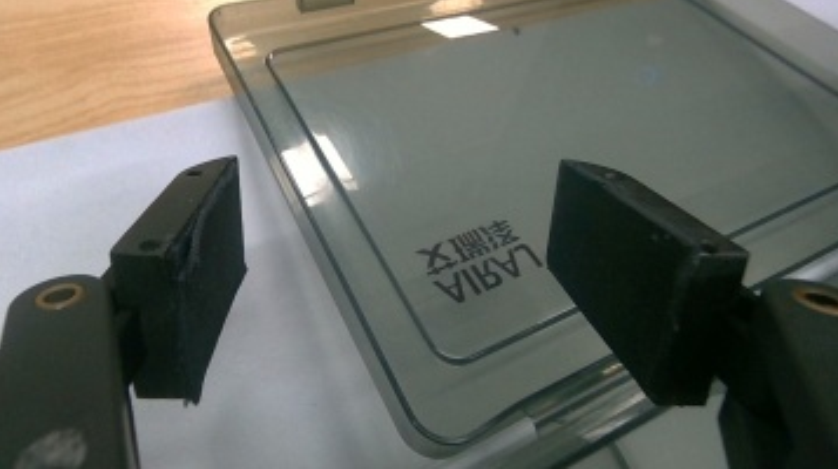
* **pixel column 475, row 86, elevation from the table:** 2.4 centimetres
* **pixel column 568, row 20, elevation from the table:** 2.2 centimetres
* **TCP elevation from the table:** 4.4 centimetres
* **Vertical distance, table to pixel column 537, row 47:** 2.3 centimetres
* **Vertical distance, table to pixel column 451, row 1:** 2.0 centimetres
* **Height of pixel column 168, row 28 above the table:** 0.0 centimetres
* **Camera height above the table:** 14.0 centimetres
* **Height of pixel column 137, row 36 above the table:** 0.0 centimetres
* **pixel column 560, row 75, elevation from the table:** 2.4 centimetres
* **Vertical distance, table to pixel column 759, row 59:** 2.6 centimetres
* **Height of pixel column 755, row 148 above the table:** 2.9 centimetres
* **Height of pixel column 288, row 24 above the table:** 2.1 centimetres
